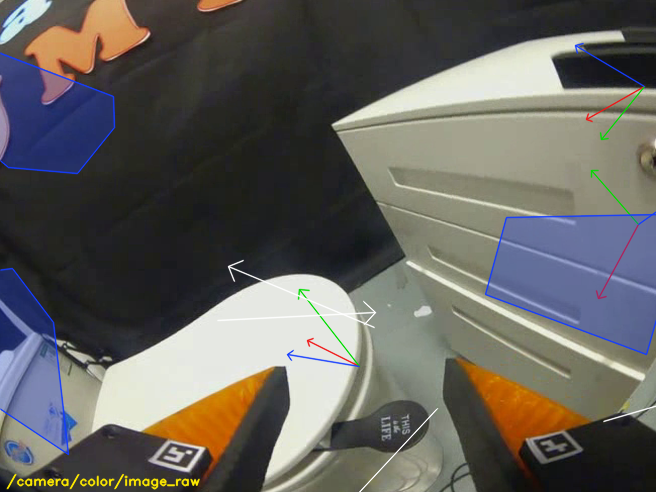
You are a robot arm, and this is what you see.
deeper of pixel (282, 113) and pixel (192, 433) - pixel (282, 113)
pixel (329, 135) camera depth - 1.020 m
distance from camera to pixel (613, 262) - 0.177 m
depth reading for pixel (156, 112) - 0.817 m
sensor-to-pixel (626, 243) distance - 0.157 m
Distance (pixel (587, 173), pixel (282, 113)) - 0.942 m
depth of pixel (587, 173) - 0.157 m
